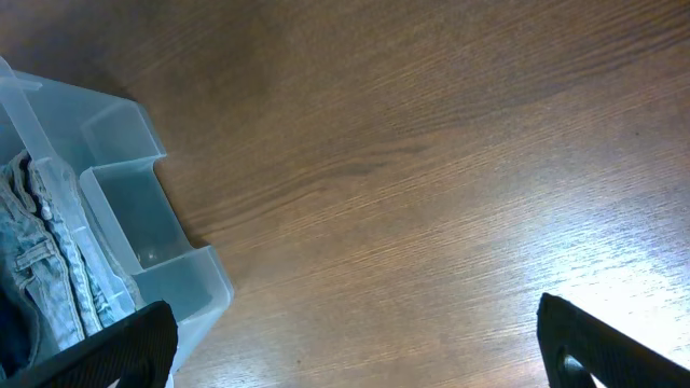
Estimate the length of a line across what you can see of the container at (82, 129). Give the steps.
True size ≈ 25.7 cm
Edges: (23, 74), (216, 319)
Size in pixels = sqrt((216 - 23)^2 + (319 - 74)^2) = 312 px
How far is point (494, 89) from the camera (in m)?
0.292
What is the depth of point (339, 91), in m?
0.318
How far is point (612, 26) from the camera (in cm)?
26.8
